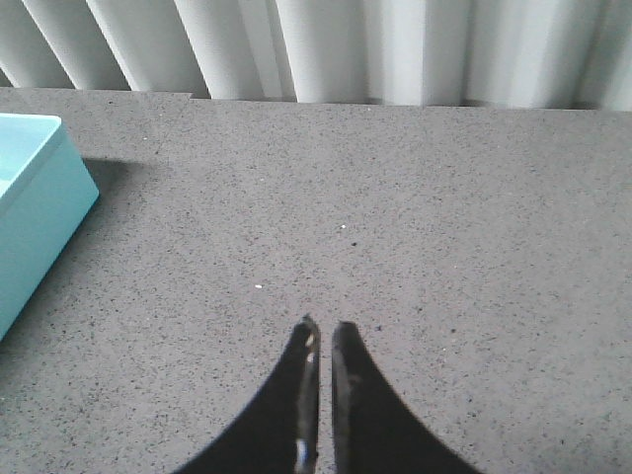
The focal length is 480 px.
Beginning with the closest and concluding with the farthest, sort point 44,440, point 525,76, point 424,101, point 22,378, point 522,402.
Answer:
point 522,402
point 44,440
point 22,378
point 525,76
point 424,101

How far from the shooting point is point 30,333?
452 mm

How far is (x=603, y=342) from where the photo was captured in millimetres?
373

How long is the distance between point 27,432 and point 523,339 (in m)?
0.40

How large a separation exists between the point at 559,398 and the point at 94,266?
0.43 m

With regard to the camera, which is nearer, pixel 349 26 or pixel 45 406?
pixel 45 406

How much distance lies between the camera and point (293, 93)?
0.64 m

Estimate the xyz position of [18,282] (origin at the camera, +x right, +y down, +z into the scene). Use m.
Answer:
(-0.280, 0.052, 0.454)

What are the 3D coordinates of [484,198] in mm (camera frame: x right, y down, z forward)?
(163, -27, 479)

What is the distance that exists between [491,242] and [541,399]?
0.472 feet

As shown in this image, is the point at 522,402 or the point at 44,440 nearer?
the point at 522,402

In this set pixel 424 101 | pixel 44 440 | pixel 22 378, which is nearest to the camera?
pixel 44 440

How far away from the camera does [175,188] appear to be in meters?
0.55

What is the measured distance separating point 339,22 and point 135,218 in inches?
12.45

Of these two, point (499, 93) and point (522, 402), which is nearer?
point (522, 402)

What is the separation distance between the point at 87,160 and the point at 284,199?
0.27 metres

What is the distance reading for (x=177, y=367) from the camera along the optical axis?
410mm

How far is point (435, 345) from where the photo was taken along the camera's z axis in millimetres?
391

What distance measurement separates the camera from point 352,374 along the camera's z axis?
0.284 feet

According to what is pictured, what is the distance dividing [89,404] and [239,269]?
0.548 ft

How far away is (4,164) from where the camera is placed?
57.7 cm

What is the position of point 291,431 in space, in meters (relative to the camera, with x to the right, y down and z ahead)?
(-0.004, 0.030, 0.072)

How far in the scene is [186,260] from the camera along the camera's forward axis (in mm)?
484
